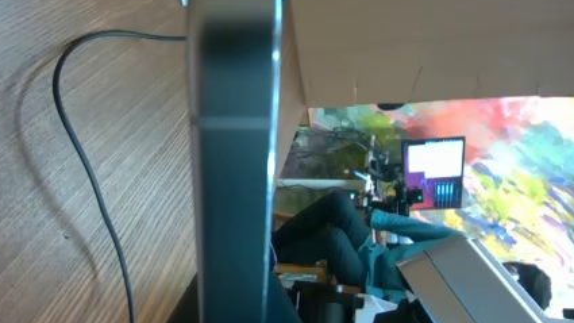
Question: Give the pixel coordinates of a lit monitor.
Answer: <432, 169>

